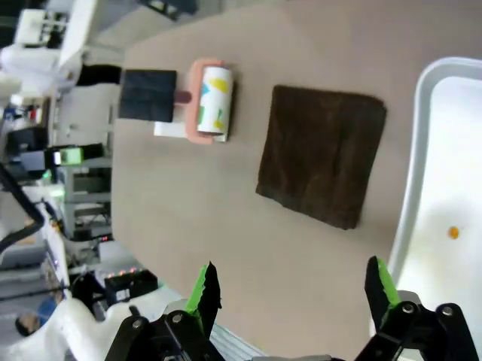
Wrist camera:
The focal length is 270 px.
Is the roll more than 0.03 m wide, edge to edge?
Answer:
Yes.
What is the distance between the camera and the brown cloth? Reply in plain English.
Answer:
Along the camera's viewing axis, the brown cloth is 0.325 m out.
